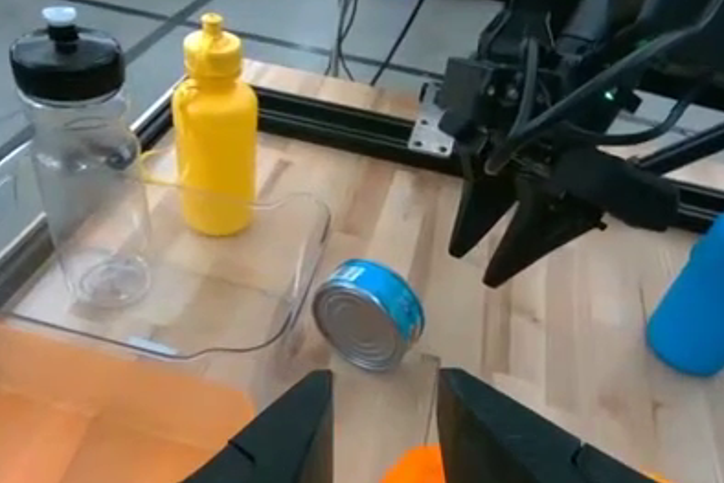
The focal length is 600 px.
If a wiper moved leftward across the whole photo, which would it pass later, the black lid or the yellow bottle at pixel (214,100)? Return JSON.
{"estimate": "the black lid"}

Sweeping across the image from its right edge, which of the black lid or the yellow bottle at pixel (214,100) would the gripper draw level with first? Return JSON.
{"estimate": "the yellow bottle"}

